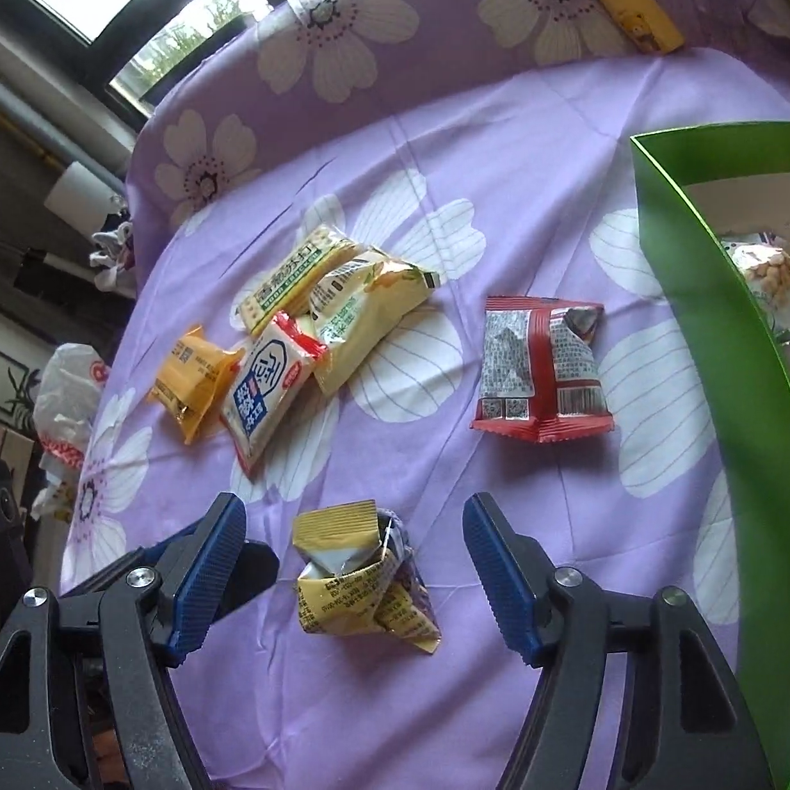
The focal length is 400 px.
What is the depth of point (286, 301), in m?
0.280
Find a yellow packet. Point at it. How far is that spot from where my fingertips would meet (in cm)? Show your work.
Where the fingertips would meet: at (359, 504), depth ≈ 12.9 cm
Yellow packet: at (325, 248), depth ≈ 28.2 cm
Ahead = object depth - fingertip depth = 28.2 - 12.9 = 15.3 cm
Right of the fingertips ≈ -2.4 cm
Down from the fingertips ≈ -14.8 cm
Straight-line distance = √(ahead² + right² + down²) = √(15.3² + (-2.4)² + (-14.8)²) = 21.4 cm
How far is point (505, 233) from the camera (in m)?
0.221
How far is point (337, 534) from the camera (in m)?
0.139
